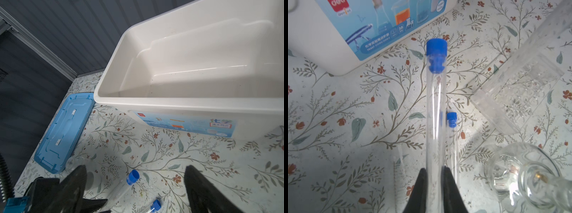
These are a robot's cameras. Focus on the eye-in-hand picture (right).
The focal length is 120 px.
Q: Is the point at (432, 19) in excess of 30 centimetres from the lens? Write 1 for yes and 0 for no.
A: 0
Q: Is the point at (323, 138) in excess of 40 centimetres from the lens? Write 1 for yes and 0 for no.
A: 0
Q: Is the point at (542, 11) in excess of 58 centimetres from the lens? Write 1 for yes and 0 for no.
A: 0
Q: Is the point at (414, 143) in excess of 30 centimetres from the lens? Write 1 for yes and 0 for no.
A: 0
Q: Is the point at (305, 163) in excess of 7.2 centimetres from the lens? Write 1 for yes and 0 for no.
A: 1
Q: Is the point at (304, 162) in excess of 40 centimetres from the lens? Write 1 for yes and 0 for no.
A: 0
